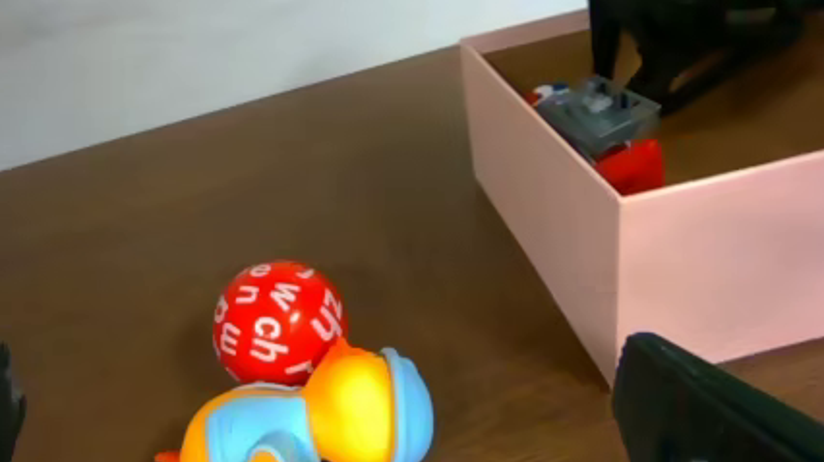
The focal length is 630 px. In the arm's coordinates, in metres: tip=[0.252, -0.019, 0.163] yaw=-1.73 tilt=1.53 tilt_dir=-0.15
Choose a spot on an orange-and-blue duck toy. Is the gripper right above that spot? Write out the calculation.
Orange-and-blue duck toy: pixel (353, 420)
Where the gripper would land: below the image
Error right in the image ≈ -0.017 m
Error up in the image ≈ 0.097 m
Image right, in the arm's axes = (cos(yaw), sin(yaw)) = (cos(-1.73), sin(-1.73)) = (-0.159, -0.987)
Image up, in the arm's axes = (-sin(yaw), cos(yaw)) = (0.987, -0.159)
Move = error right × image right + error up × image up = -0.017 × (-0.159, -0.987) + 0.097 × (0.987, -0.159) = (0.098, 0.001) m
New position = tip + move = (0.252, -0.019) + (0.098, 0.001) = (0.350, -0.018) m
Length of the move = √(0.098² + 0.001²) = 0.098 m
Lined up (within 0.02 m)? 0.098 ≥ 0.02, so no
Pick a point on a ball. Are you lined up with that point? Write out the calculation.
Ball: pixel (279, 321)
Where the gripper would land: below the image
Error right in the image ≈ -0.047 m
Error up in the image ≈ 0.146 m
Image right, in the arm's axes = (cos(yaw), sin(yaw)) = (cos(-1.73), sin(-1.73)) = (-0.159, -0.987)
Image up, in the arm's axes = (-sin(yaw), cos(yaw)) = (0.987, -0.159)
Move = error right × image right + error up × image up = -0.047 × (-0.159, -0.987) + 0.146 × (0.987, -0.159) = (0.152, 0.023) m
New position = tip + move = (0.252, -0.019) + (0.152, 0.023) = (0.404, 0.004) m
Length of the move = √(0.152² + 0.023²) = 0.154 m
Lined up (within 0.02 m)? 0.154 ≥ 0.02, so no
